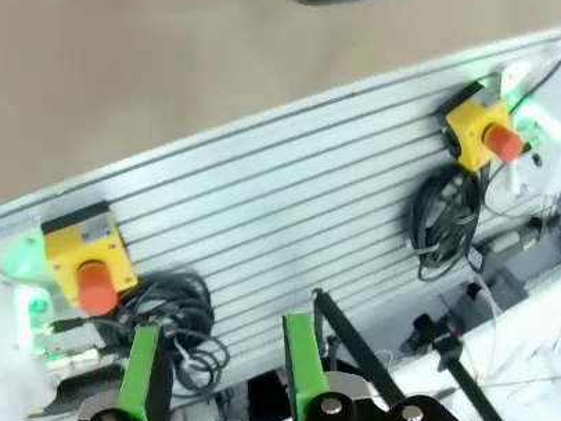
depth of the spot at (103,327) - 0.55 metres
the spot at (369,126) distance from viewpoint - 0.58 metres
nearer of the spot at (272,173) and the spot at (196,125) - the spot at (196,125)
the spot at (468,312) range from camera - 0.92 metres
farther from viewpoint the spot at (273,43) vs the spot at (63,381) - the spot at (63,381)
